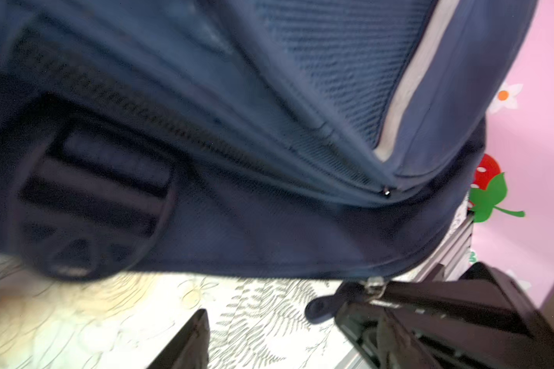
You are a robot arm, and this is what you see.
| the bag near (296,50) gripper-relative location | Right 0.1 centimetres, up 8.4 centimetres, forward 1.9 centimetres. |
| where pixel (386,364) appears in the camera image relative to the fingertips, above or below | Below. |
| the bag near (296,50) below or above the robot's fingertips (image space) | Above. |
